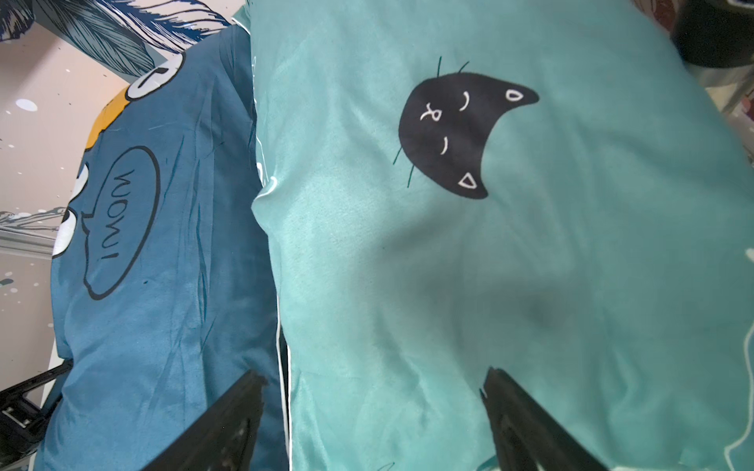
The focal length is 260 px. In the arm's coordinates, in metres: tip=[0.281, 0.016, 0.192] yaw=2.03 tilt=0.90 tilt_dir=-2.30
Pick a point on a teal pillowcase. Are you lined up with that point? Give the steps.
Teal pillowcase: pixel (504, 205)
Spot straight below the gripper: (412, 372)
Error right in the picture ≈ 0.052 m
Error up in the picture ≈ 0.074 m
Picture right, in the arm's axes = (cos(yaw), sin(yaw)) = (cos(2.03), sin(2.03)) = (-0.443, 0.896)
Picture up, in the arm's axes = (-sin(yaw), cos(yaw)) = (-0.896, -0.443)
Move = error right × picture right + error up × picture up = 0.052 × (-0.443, 0.896) + 0.074 × (-0.896, -0.443) = (-0.089, 0.014) m
New position = tip + move = (0.281, 0.016) + (-0.089, 0.014) = (0.192, 0.030) m
Distance to move = √((-0.089)² + 0.014²) = 0.090 m
Lined up (within 0.02 m)? 0.090 ≥ 0.02, so no
